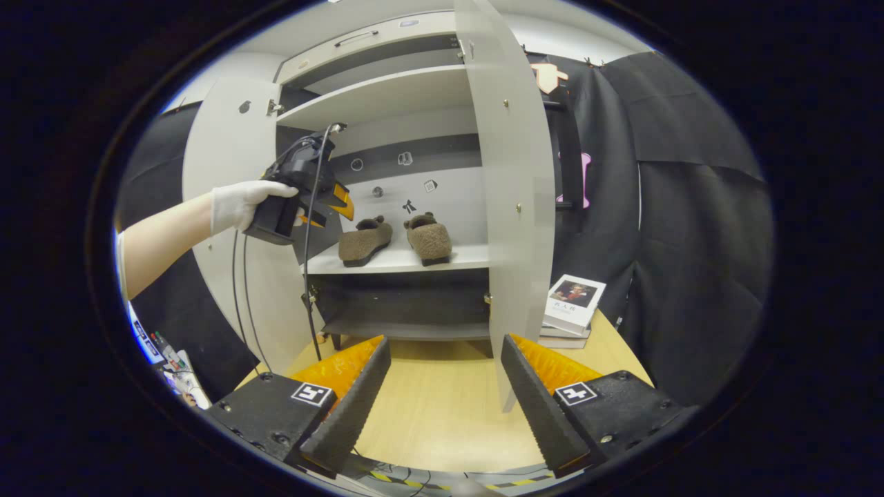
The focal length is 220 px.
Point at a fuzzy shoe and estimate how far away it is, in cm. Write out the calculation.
Pixel: (428, 233)
Endpoints: (412, 246), (447, 232)
Size in the image = sqrt((447 - 412)**2 + (246 - 232)**2) = 38 px
Physical size ~ 7.2 cm
Distance = focal length * physical size / size in the image = 220 * 7.2 / 38 = 41.7 cm
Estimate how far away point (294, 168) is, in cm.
22.0
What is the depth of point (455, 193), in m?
0.64
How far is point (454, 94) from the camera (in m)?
0.43
